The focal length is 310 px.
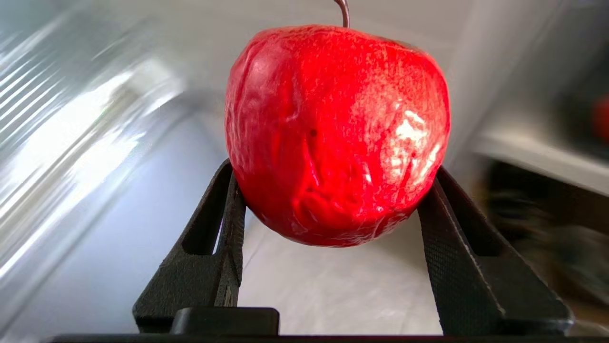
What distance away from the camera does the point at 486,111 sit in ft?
1.351

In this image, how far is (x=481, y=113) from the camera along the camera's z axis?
411mm

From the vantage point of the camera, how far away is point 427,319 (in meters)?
1.069

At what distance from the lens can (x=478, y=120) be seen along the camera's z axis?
40.9 cm

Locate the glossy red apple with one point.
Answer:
(337, 136)
